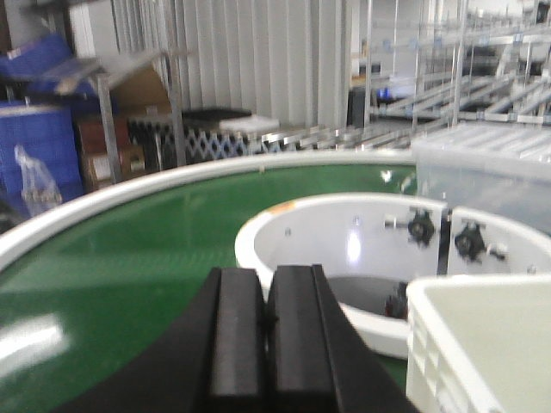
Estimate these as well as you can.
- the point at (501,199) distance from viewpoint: 39.6 inches
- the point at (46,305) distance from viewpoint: 30.9 inches
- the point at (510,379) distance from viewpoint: 14.9 inches
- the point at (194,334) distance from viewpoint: 3.6 inches
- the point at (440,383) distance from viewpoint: 12.3 inches
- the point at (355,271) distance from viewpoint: 42.1 inches
